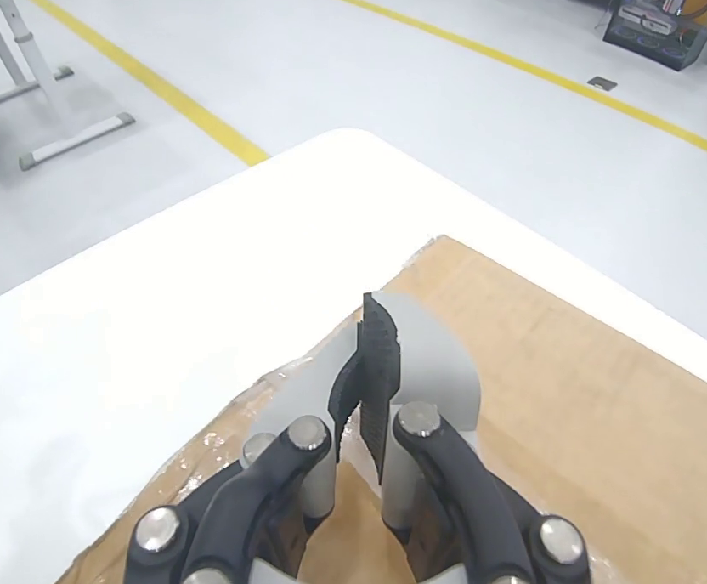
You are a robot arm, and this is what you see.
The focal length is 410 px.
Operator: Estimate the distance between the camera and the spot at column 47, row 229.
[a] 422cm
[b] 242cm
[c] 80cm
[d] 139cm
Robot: [d]
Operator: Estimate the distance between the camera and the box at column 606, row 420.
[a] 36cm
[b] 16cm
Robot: [b]
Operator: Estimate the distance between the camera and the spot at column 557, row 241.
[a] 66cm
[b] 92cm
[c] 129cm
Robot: [c]
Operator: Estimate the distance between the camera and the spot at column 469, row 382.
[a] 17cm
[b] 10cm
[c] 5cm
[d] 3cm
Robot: [b]
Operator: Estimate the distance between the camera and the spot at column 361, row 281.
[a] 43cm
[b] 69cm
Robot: [a]
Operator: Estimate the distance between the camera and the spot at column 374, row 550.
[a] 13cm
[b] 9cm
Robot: [a]
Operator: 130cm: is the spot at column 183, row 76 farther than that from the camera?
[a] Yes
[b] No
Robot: [a]
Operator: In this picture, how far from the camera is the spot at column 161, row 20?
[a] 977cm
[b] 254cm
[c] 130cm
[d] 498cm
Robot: [b]
